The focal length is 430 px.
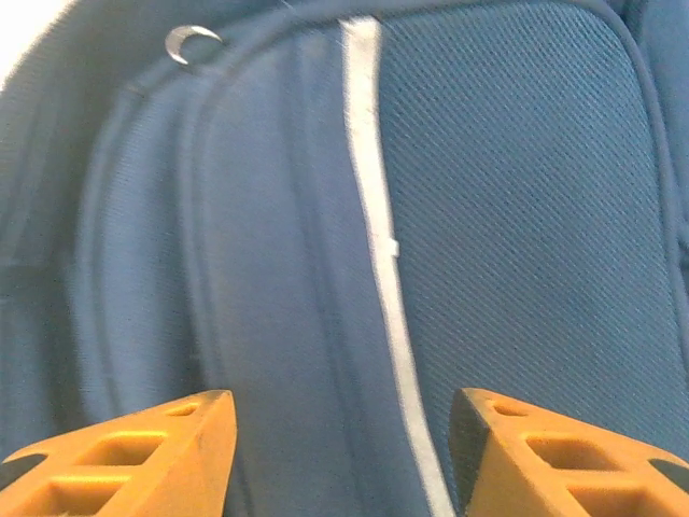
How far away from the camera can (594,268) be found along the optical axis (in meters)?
0.14

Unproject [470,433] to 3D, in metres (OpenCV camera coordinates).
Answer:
(0.025, 0.035, 0.082)

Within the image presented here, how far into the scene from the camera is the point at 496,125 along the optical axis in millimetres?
125

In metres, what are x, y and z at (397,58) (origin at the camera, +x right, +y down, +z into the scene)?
(0.015, -0.053, 0.114)

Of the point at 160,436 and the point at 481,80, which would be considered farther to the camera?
the point at 481,80

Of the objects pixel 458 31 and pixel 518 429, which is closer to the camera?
pixel 518 429

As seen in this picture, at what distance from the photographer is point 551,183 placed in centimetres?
13.3

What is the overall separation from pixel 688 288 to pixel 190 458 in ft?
0.56

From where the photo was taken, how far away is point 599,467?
6.6 centimetres

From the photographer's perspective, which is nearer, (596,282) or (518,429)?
(518,429)

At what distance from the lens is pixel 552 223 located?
13.5cm

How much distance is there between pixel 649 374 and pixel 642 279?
34 millimetres

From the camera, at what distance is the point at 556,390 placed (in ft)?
0.46

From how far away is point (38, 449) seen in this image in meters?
0.07

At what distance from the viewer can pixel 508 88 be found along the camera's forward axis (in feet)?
0.41

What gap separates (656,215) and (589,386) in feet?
0.21

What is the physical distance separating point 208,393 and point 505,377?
9.4cm
